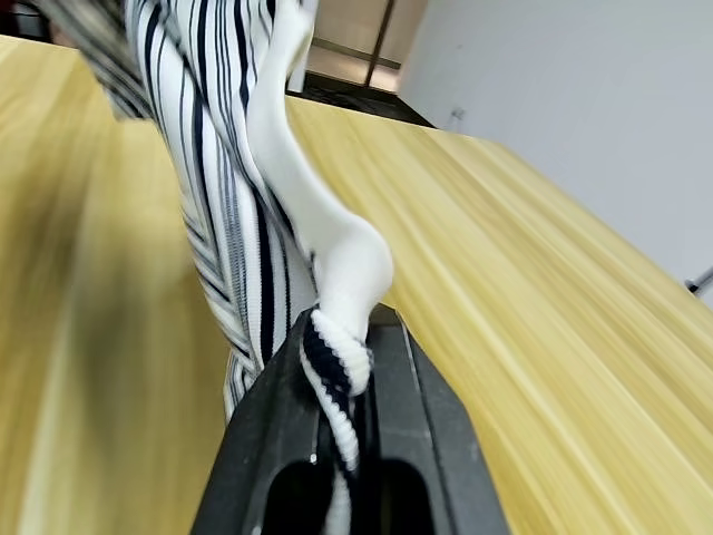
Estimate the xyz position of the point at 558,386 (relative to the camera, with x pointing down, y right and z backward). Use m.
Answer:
(0.103, 0.211, -0.349)

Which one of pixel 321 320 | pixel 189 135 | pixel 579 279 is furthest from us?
pixel 579 279

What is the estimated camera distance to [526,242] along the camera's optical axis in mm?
576

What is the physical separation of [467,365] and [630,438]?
17.3 centimetres

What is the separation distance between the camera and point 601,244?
683 millimetres

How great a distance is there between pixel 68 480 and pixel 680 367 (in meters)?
0.647

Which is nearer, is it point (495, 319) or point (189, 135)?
point (189, 135)

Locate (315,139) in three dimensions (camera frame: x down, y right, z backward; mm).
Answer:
(-261, -68, -604)

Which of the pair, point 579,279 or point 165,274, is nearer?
point 165,274

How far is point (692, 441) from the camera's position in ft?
1.156

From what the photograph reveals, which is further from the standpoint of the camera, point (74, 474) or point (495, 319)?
point (495, 319)

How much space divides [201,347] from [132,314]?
0.057 m

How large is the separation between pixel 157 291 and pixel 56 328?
67mm

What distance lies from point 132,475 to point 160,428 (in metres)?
0.028

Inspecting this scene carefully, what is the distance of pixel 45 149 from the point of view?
35.6cm

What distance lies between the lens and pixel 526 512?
0.798 ft

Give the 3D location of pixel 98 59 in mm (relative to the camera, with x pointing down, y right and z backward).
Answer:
(-121, -137, -179)

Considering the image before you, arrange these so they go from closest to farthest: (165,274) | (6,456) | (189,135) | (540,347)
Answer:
(189,135) → (6,456) → (165,274) → (540,347)

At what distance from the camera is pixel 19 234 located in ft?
0.893

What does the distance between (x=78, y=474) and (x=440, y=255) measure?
413 millimetres

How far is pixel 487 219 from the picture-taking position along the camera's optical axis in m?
0.595

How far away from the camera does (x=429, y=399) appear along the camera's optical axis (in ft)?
0.200

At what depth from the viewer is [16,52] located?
49.6 cm
